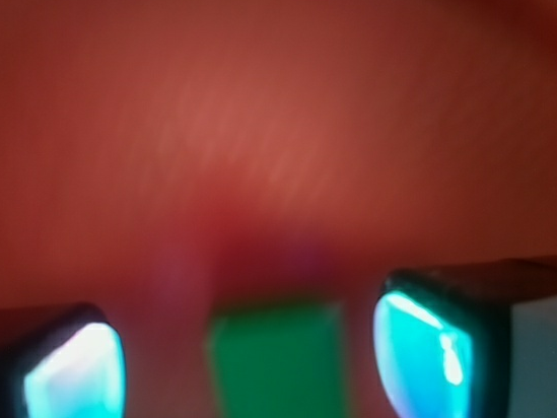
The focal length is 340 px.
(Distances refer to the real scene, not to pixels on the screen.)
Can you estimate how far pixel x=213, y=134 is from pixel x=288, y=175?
approx 23mm
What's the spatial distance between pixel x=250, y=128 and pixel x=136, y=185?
Roughly 33mm.
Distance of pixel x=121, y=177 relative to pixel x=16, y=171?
Around 27mm.
